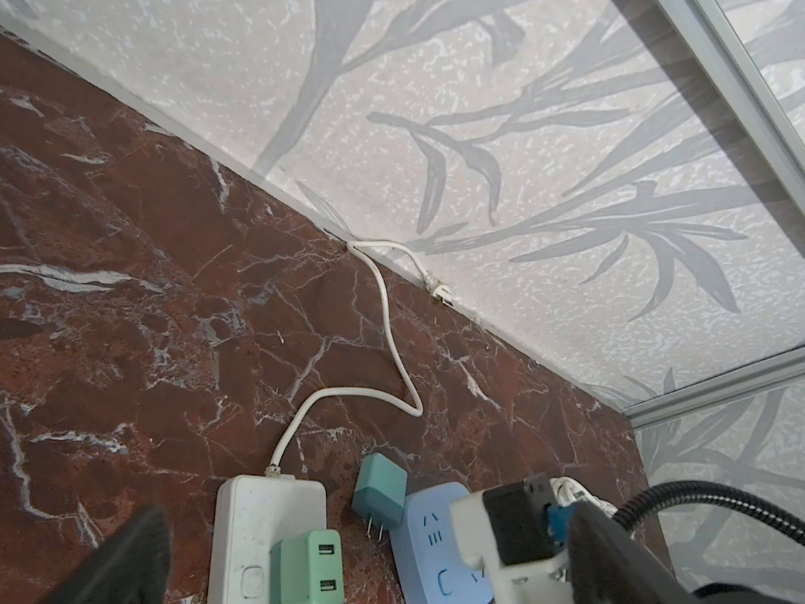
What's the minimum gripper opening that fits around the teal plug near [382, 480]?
Around 4.8 centimeters.
